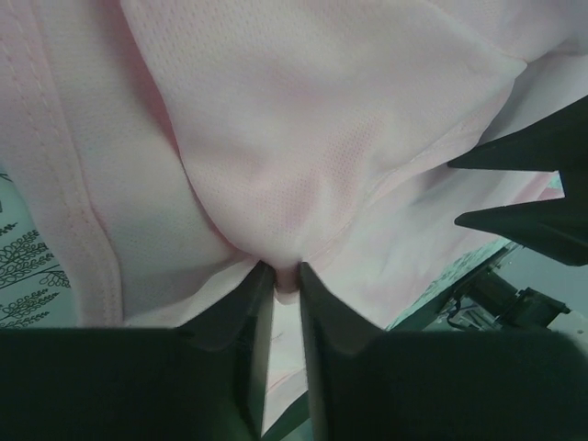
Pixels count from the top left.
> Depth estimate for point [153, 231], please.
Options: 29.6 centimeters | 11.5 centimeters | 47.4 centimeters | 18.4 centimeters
11.5 centimeters
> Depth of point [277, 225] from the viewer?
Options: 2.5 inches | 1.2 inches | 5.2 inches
5.2 inches
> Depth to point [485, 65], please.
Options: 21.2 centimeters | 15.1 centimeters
15.1 centimeters
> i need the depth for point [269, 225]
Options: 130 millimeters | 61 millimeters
130 millimeters
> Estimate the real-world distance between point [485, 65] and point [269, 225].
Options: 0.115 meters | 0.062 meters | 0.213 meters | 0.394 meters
0.115 meters
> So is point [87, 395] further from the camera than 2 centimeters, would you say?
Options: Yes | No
Yes
